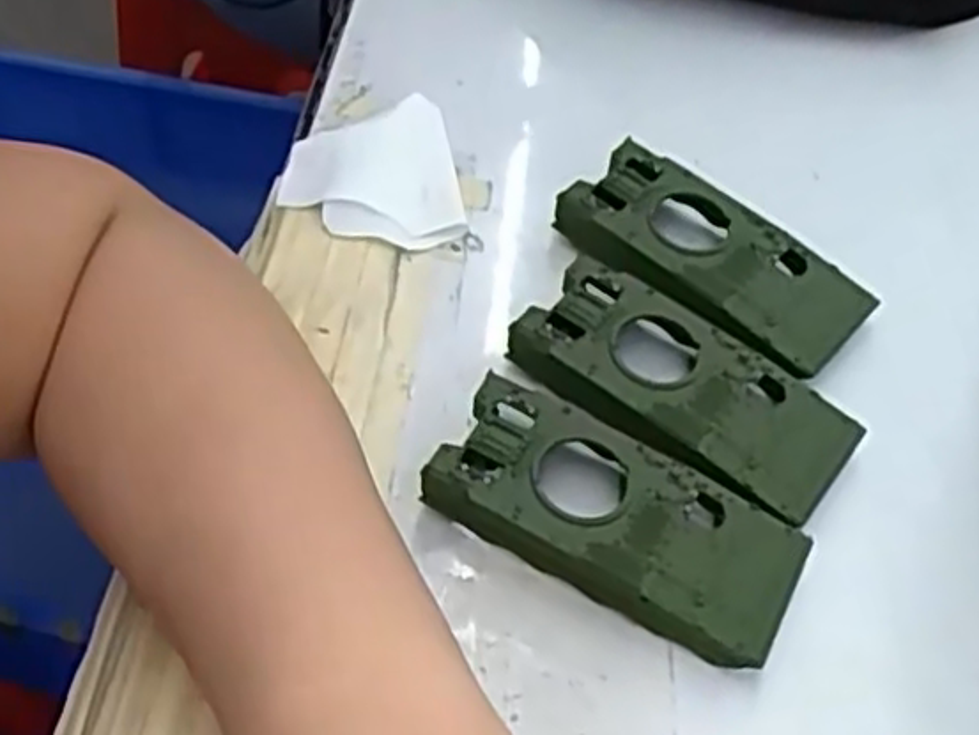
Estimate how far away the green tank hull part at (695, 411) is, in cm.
34.9
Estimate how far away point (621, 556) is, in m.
0.315
